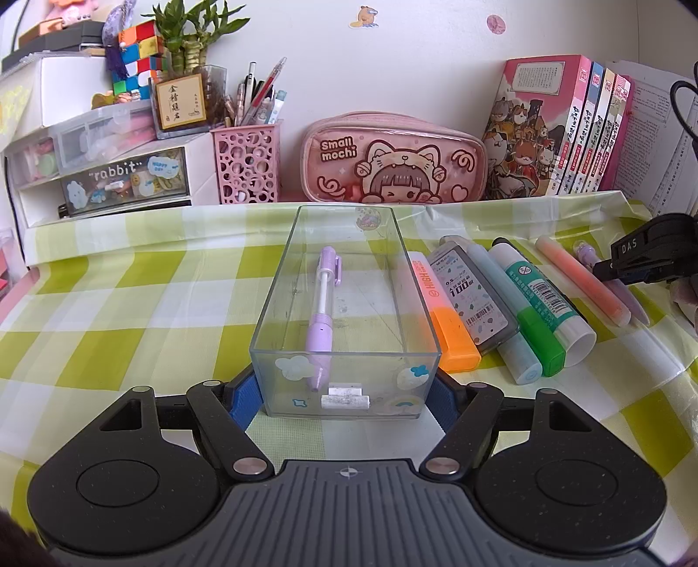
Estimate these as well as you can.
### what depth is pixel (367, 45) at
12.8 inches

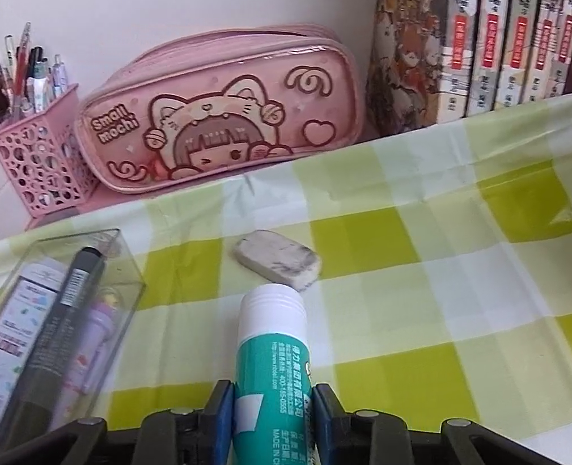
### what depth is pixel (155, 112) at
11.6 inches

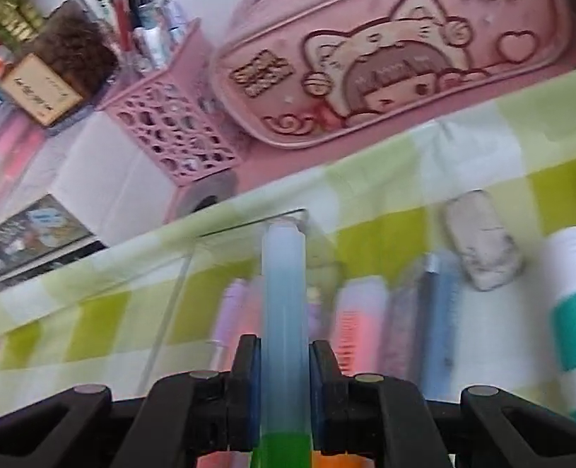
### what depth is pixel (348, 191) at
11.8 inches

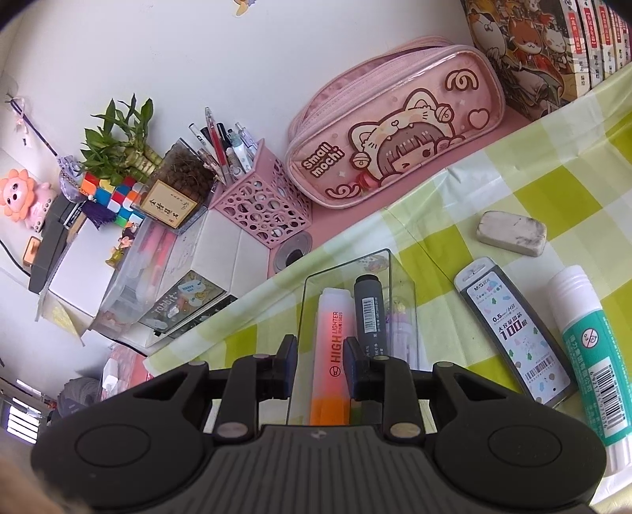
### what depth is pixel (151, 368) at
13.4 inches

